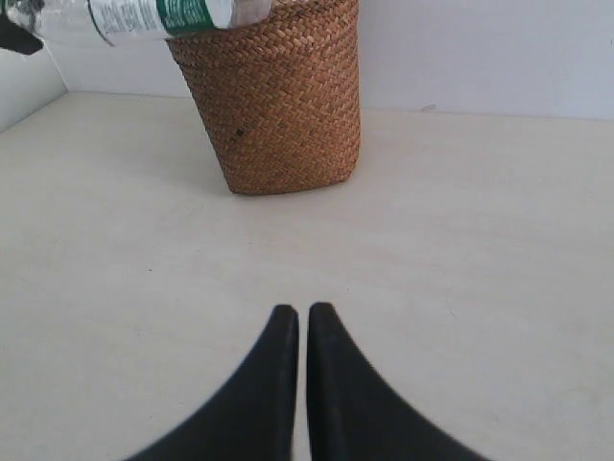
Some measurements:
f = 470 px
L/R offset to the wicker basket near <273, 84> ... 3 cm to the left.
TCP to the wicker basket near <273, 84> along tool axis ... 41 cm.
